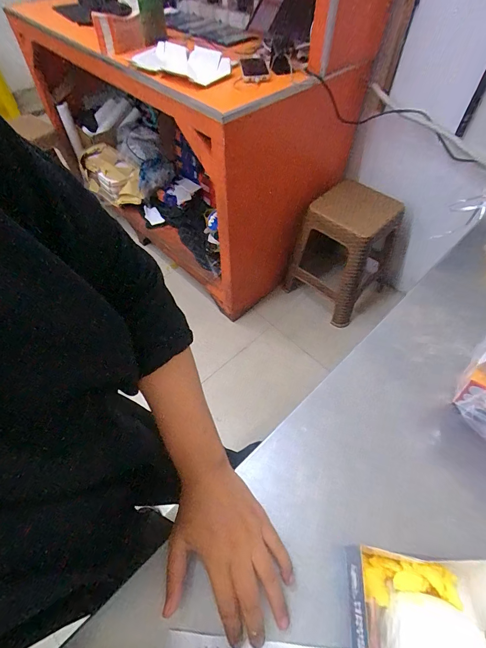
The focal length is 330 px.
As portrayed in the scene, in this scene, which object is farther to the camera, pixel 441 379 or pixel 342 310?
pixel 342 310

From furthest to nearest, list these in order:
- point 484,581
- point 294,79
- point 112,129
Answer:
point 112,129
point 294,79
point 484,581

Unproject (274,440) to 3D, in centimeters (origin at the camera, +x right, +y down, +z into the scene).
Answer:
(3.7, 13.7, 38.8)

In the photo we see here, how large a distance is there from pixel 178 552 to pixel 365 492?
0.207m

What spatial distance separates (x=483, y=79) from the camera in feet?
3.788

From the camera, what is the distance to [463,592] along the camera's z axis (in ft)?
0.938

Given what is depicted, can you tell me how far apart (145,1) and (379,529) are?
1.533m

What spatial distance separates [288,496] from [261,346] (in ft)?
3.896

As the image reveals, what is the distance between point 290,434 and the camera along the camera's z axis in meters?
0.394

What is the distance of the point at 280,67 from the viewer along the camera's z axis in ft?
3.514

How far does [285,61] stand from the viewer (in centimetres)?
102.9

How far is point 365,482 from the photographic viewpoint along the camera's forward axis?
37.4cm

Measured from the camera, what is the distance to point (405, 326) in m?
0.476

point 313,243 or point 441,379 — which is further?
point 313,243

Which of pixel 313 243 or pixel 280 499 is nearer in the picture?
pixel 280 499

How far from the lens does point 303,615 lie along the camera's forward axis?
297 millimetres

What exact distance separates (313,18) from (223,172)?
1.378 feet

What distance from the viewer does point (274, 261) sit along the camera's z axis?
1.705 meters

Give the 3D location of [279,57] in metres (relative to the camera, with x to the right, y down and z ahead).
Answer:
(0.116, -0.847, 1.047)

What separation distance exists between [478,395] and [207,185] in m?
1.721

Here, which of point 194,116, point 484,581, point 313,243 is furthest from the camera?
point 313,243

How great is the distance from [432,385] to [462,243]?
0.397 meters

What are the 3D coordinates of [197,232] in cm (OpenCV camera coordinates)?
(-23.7, -48.0, 172.5)
